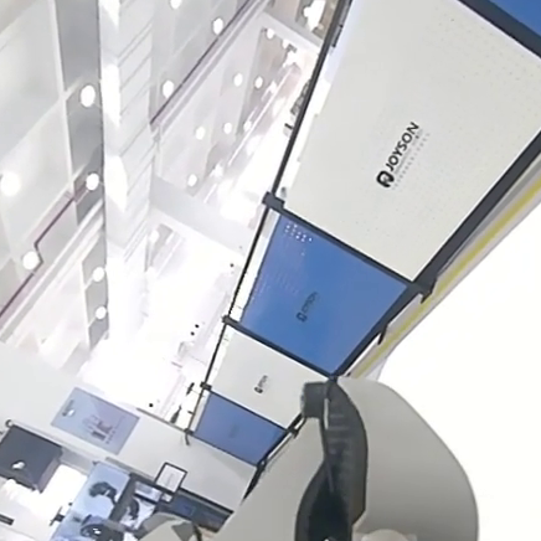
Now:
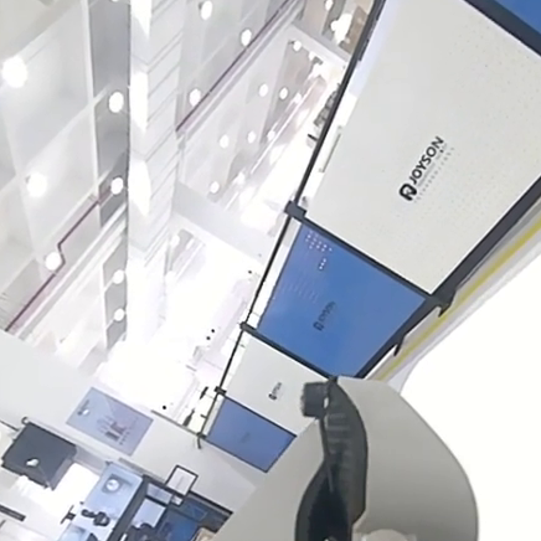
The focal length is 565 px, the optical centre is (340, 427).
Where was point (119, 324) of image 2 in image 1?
[101, 322]
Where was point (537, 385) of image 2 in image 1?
[508, 366]
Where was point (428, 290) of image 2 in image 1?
[409, 278]
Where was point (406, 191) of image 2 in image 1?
[383, 178]
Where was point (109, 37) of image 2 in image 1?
[78, 29]
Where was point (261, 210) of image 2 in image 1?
[240, 202]
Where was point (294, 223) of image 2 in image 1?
[273, 215]
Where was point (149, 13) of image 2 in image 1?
[117, 3]
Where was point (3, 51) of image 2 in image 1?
out of view
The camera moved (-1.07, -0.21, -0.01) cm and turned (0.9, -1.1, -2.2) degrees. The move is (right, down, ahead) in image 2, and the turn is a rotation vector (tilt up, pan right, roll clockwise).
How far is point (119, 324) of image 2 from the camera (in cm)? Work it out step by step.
In image 1: (101, 322)
Lens distortion: small
With the camera's turn undone = (101, 322) rotated by (-0.9, 1.1, 2.2) degrees = (118, 323)
Parallax in x = 118 − 119 = -1 px, too small to triangulate
Depth by eye ≈ 666.9 cm
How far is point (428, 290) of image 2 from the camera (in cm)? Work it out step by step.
In image 1: (409, 278)
Lens distortion: small
With the camera's turn undone = (409, 278) rotated by (-0.9, 1.1, 2.2) degrees = (425, 290)
Parallax in x = 425 − 428 = -3 px, too small to triangulate
Depth by eye ≈ 319.5 cm
